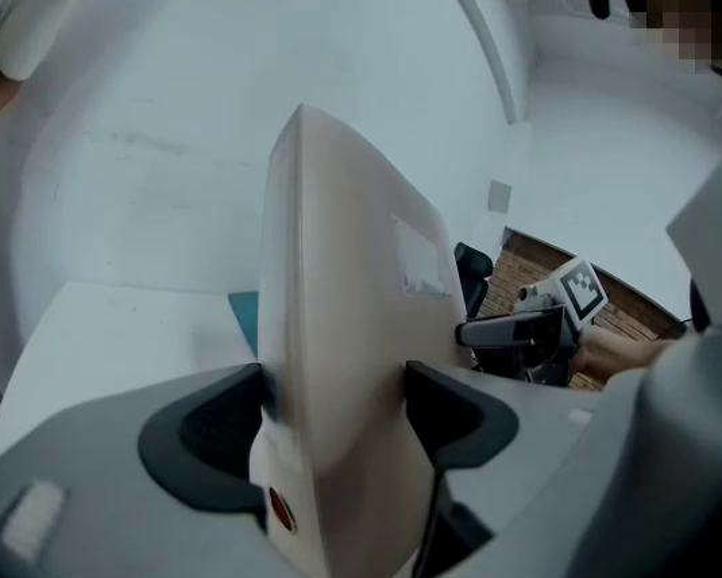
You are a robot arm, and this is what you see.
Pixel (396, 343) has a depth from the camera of 4.1 inches.
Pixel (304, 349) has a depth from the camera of 2.7 inches.
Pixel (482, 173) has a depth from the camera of 40.8 inches.
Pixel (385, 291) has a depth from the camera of 4.1 inches.
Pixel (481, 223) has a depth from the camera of 53.6 inches.
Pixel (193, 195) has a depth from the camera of 11.2 inches.
